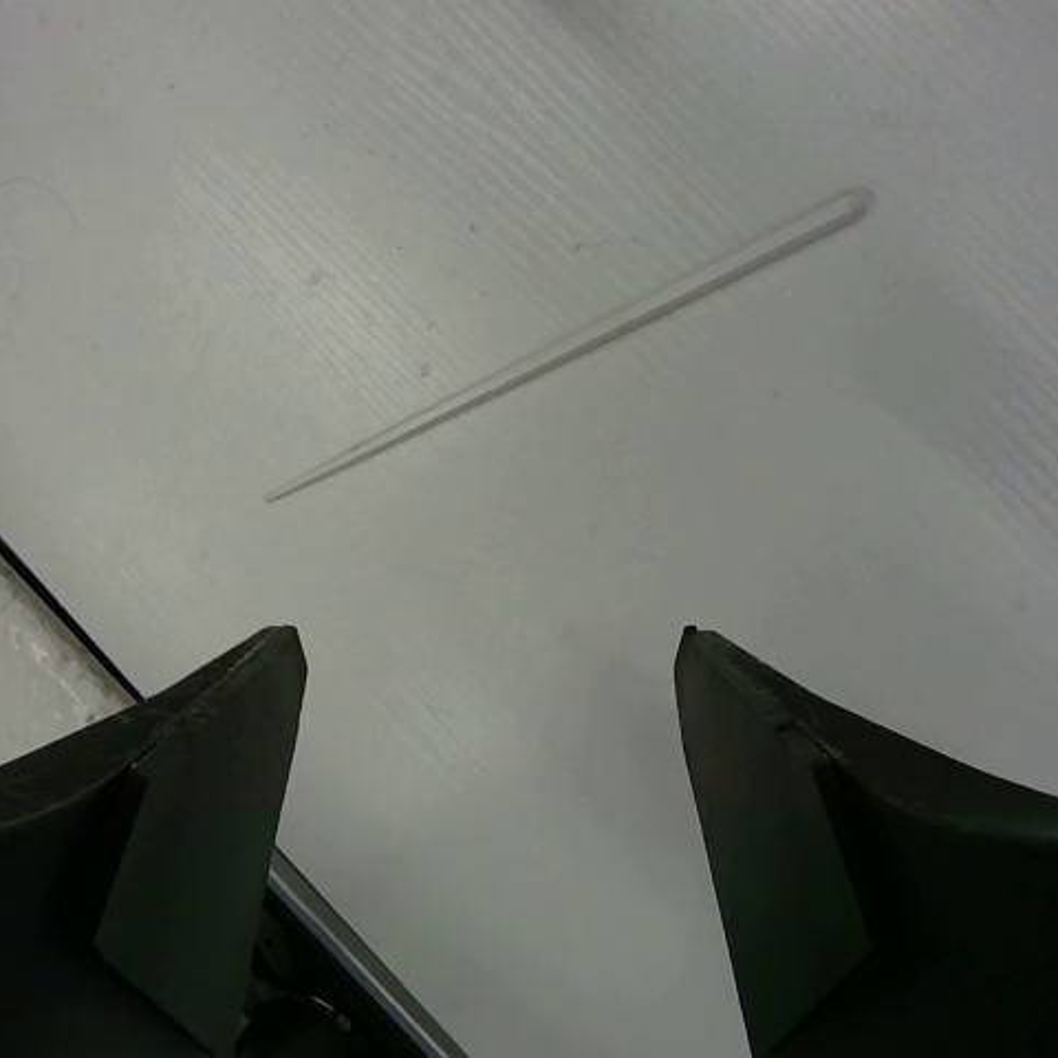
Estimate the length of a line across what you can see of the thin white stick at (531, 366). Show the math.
True span ≈ 23.5 cm
Endpoints: (265, 499), (871, 197)
Span in pixels = √((871 − 265)² + (499 − 197)²) = 677 px
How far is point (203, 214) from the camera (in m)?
0.321
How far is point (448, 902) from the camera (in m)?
0.369
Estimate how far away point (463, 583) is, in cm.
32.1
